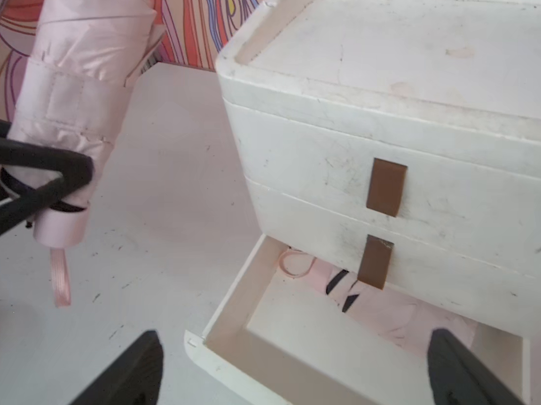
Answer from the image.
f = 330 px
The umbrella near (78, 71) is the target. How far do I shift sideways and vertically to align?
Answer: Needs 0.135 metres to the left and 0.044 metres up to point at the umbrella near (78, 71).
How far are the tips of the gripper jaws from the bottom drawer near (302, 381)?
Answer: About 0.267 metres from the bottom drawer near (302, 381).
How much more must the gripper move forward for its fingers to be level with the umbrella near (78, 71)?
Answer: It's 0.137 metres.
